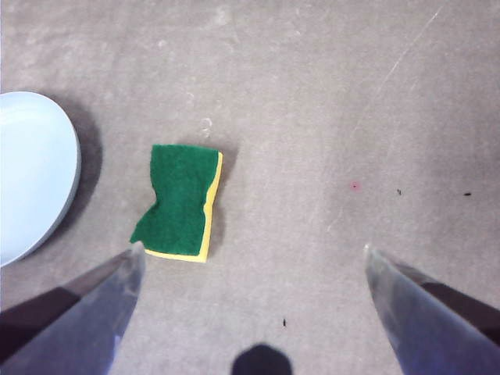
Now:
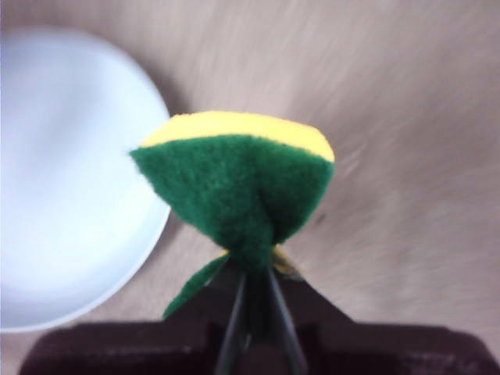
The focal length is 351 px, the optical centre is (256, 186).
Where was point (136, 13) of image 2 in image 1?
[68, 81]
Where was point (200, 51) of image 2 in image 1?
[107, 93]
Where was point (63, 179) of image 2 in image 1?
[31, 189]
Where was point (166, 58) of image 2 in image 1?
[87, 103]
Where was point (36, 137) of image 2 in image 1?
[14, 168]
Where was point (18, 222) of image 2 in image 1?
[7, 221]
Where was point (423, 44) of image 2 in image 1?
[242, 52]
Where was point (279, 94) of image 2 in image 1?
[156, 105]
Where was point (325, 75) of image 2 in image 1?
[184, 87]
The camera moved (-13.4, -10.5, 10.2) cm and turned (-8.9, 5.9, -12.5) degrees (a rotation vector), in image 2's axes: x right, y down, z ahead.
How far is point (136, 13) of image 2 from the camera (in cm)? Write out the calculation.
Match in image 1: (68, 81)
Lens distortion: small
With the camera's turn undone = (68, 81) rotated by (8.9, -5.9, 12.5) degrees = (41, -40)
Disparity in x = 41 - 136 = -95 px
Pixels from centre = 41 - 256 = -215 px
Depth = (focal length × move right - pixels from centre × move ahead) / disparity = (351 × (-13.4) - (-215) × 10.2) / (-95) = (-4703.4 - (-2193)) / (-95) = -2510.4 / (-95) = 26.4 cm
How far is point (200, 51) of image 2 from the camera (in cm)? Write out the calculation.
Match in image 1: (107, 93)
Lens distortion: small
With the camera's turn undone = (107, 93) rotated by (8.9, -5.9, 12.5) degrees = (84, -13)
Disparity in x = 84 - 200 = -116 px
Pixels from centre = 84 - 256 = -172 px
Depth = (focal length × move right - pixels from centre × move ahead) / disparity = (351 × (-13.4) - (-172) × 10.2) / (-116) = (-4703.4 - (-1754.4)) / (-116) = -2949 / (-116) = 25.4 cm
